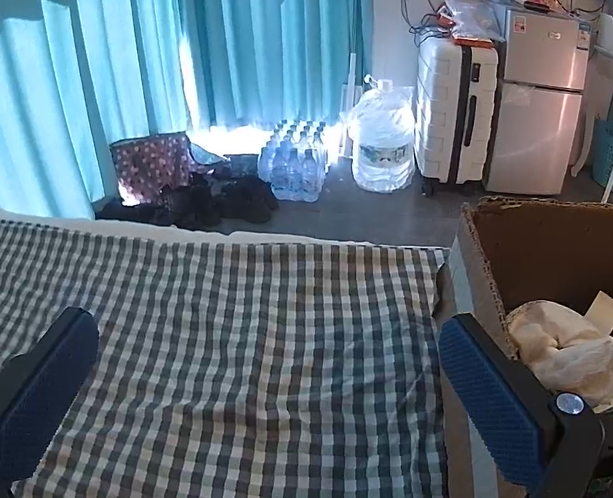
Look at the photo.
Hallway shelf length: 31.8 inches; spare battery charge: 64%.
I want the depth gap: how far behind the crumpled white cloth @ column 570, row 343 is the point at column 96, row 180? Roughly is fine.

115 centimeters

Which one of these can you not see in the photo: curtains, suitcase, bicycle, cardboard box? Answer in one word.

Bicycle

Depth-wise, which is further back, the point at column 109, row 335 or the point at column 602, row 94?

the point at column 602, row 94

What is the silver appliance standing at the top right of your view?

A small two-door fridge

Which sits further from the lens, the point at column 373, row 371 or the point at column 478, row 102?

the point at column 478, row 102

Do you think the point at column 426, row 364 or the point at column 70, row 73 is closer to the camera?

the point at column 426, row 364

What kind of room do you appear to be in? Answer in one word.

Bedroom

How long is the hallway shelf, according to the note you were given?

The hallway shelf is 31.8 inches long.

